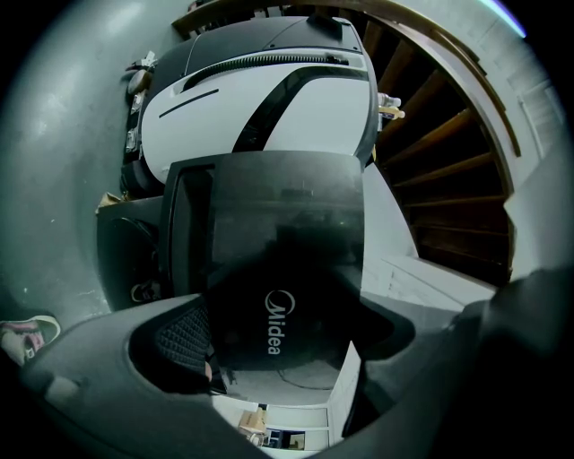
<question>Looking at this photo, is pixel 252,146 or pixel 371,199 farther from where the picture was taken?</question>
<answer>Pixel 371,199</answer>
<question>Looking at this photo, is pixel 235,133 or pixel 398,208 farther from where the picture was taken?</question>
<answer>Pixel 398,208</answer>
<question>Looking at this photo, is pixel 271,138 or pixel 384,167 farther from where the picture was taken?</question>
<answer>Pixel 384,167</answer>
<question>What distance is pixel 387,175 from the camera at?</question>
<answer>1.36 m</answer>
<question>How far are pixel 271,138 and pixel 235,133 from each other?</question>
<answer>0.10 m</answer>
